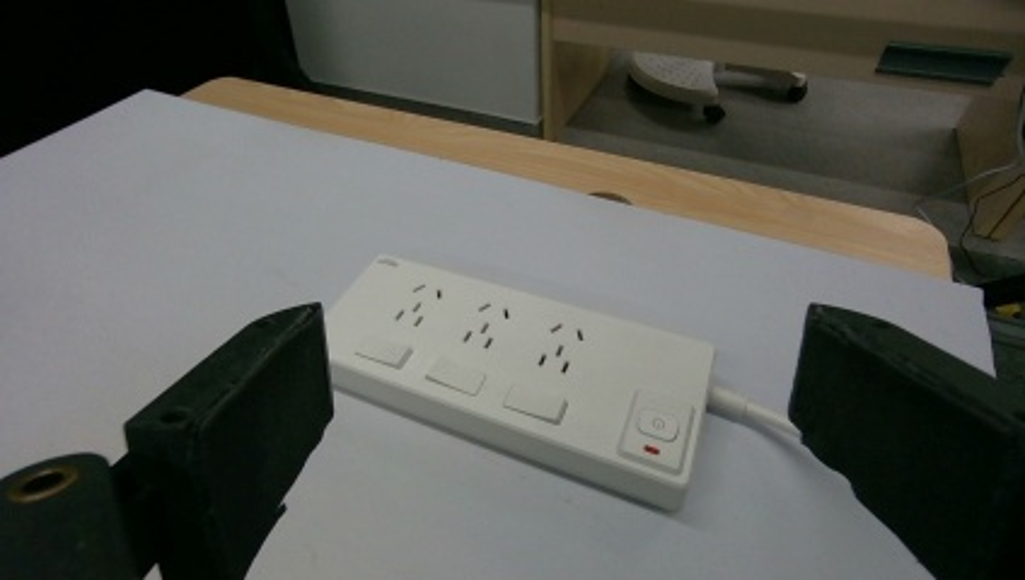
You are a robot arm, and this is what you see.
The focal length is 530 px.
Determine the physical width of the power strip.
In reality, the power strip is 8.7 cm wide.
Length of the power strip?
In real life, the power strip is about 20.9 cm long.
the depth at the power strip?
Measured from the camera, the power strip is 27.2 cm away.
